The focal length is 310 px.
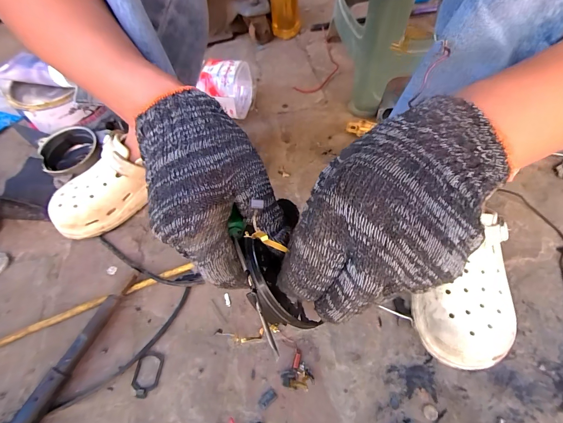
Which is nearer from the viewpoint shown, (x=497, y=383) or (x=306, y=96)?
(x=497, y=383)

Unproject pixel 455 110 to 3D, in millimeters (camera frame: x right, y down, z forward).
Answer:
(89, -52, 157)

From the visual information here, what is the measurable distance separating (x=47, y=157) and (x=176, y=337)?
0.397 meters

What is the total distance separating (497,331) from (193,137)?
0.351 meters

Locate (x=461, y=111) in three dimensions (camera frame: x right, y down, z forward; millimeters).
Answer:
(92, -51, 156)

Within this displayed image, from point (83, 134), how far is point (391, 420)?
62.3 centimetres

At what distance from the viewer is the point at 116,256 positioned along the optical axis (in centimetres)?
45.0

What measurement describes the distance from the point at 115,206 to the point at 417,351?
45.5 cm

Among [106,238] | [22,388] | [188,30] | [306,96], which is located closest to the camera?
[188,30]

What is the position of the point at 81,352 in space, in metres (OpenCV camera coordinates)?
(-0.240, 0.169, 0.366)

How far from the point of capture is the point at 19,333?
15.33 inches

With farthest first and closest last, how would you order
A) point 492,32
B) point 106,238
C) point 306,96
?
point 306,96 → point 106,238 → point 492,32

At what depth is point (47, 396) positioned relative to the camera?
33.5cm

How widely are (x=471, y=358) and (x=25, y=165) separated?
75.7cm

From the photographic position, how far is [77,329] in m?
0.399

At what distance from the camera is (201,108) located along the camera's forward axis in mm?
190

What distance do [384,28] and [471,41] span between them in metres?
0.369

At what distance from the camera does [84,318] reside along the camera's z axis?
404mm

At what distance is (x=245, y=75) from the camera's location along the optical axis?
58.9cm

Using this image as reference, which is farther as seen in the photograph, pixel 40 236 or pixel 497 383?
pixel 40 236

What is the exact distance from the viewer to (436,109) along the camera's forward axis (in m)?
0.161

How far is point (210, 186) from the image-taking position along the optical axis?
172 mm
